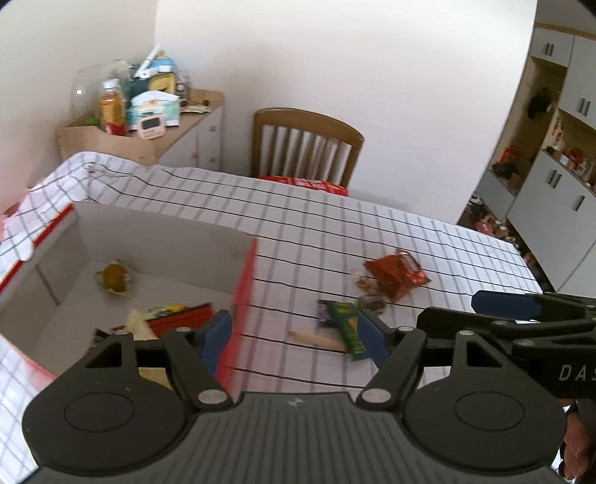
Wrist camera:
Question: What's the camera depth reading for the white wall at <335, 75> (inches)? Leave out the unit.
Answer: 37.0

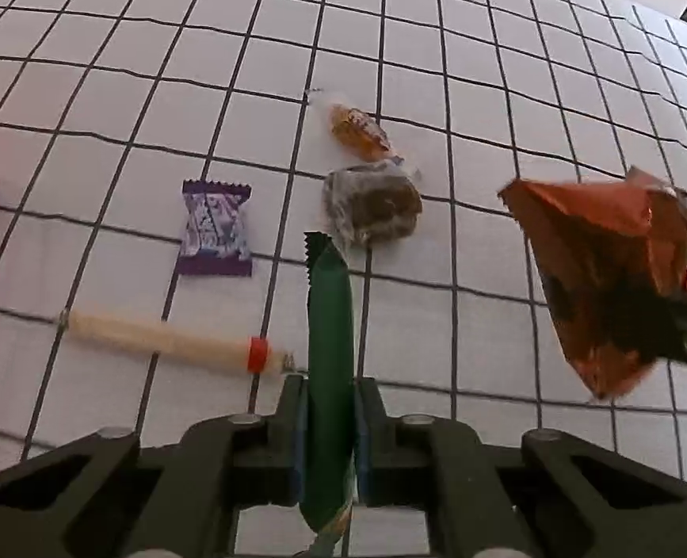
Question: What's the camera depth reading for the purple sweet wrapper at <217, 228> (inches)? Leave out the unit.
Answer: 9.2

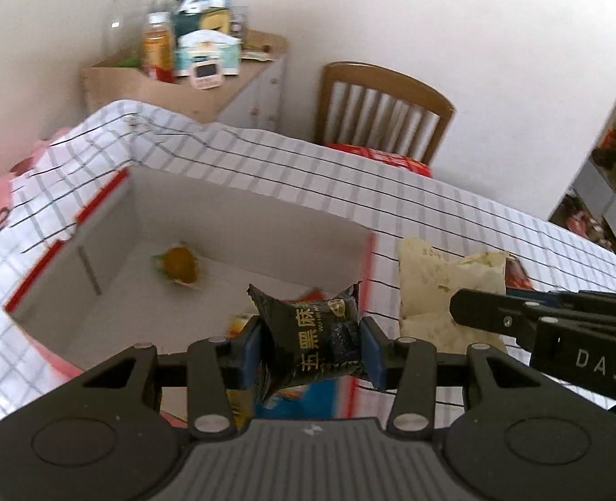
Question: What's the camera depth reading for the black snack packet at <315, 334> (inches)? Leave out the unit.
Answer: 5.2

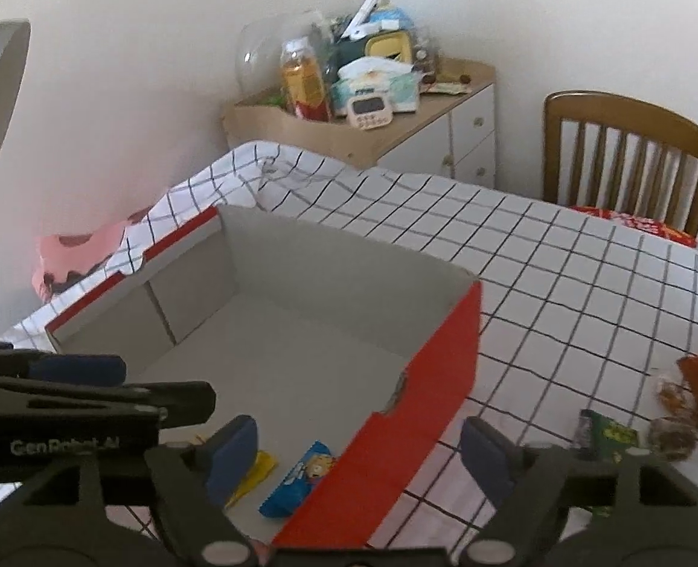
Question: What's the camera depth reading for the green pack at <612, 436> (inches)? Leave out the unit.
Answer: 10.1

